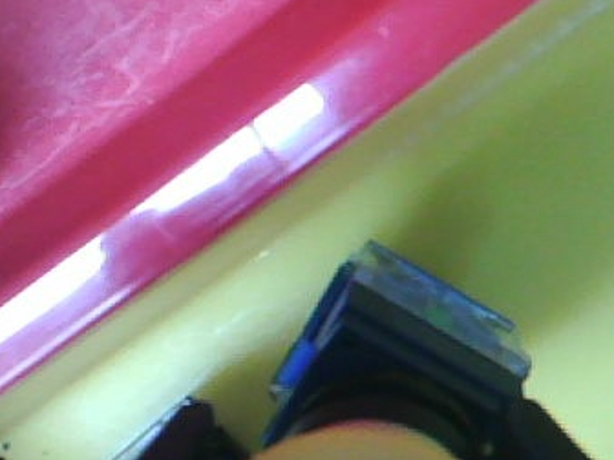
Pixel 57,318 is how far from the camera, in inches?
6.1in.
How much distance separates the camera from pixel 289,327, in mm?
186mm.
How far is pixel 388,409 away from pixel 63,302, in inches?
2.6in.
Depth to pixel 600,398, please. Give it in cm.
18.5cm.
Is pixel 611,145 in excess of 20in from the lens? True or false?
False.
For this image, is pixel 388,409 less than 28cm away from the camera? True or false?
True.
